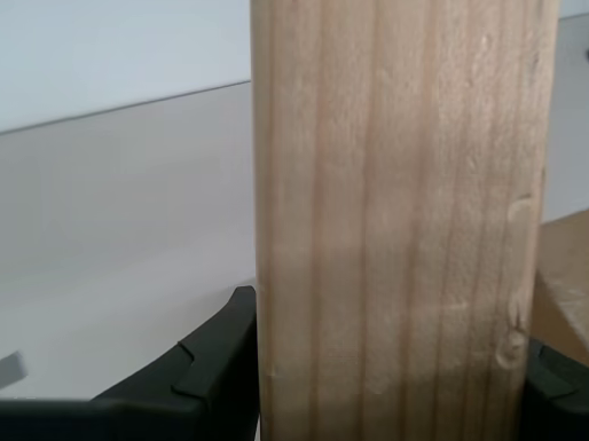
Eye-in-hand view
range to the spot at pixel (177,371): 66mm.
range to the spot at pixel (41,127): 459mm.
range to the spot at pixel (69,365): 375mm.
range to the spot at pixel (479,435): 65mm.
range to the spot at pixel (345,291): 61mm.
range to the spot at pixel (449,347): 63mm.
